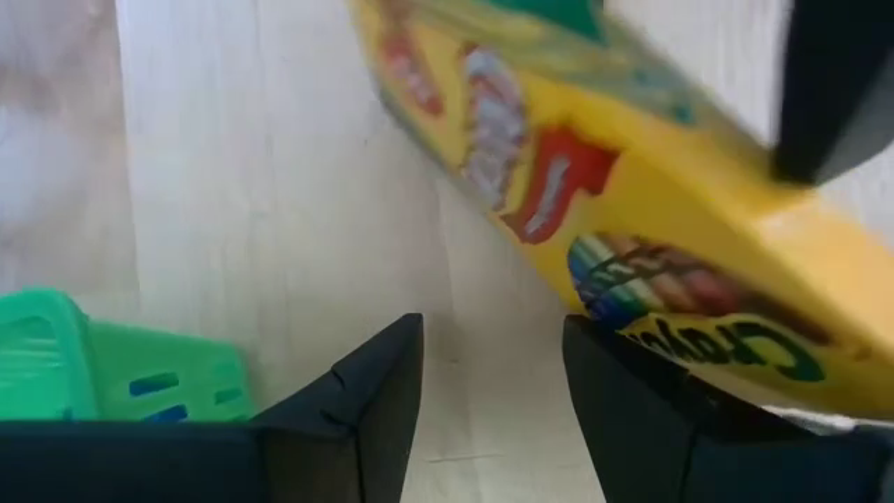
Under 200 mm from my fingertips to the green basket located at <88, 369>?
Yes.
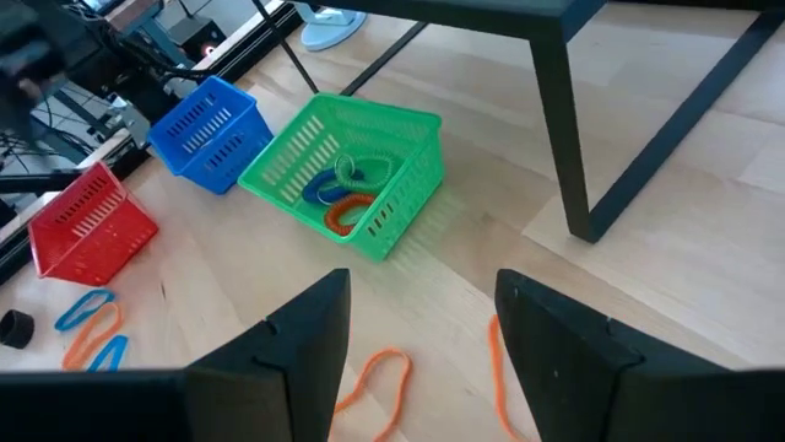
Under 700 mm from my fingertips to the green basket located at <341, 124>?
Yes.
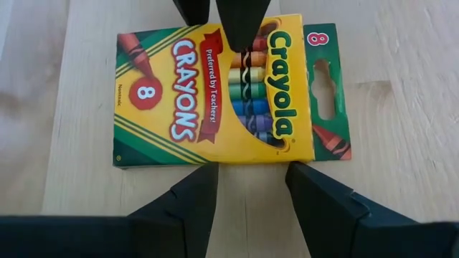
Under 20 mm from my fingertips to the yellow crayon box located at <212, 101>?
No.
